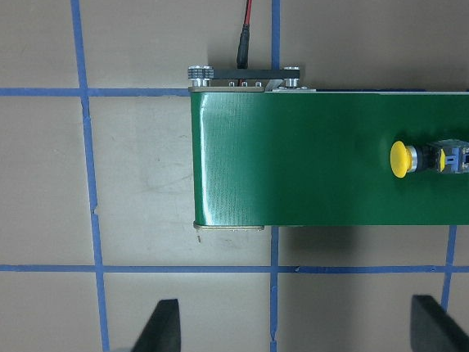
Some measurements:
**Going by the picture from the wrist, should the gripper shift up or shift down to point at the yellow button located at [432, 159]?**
Up from the camera's view.

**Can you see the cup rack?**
no

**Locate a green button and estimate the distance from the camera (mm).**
There isn't a green button in this view.

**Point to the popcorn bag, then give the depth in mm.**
No popcorn bag in view, so I can't say.

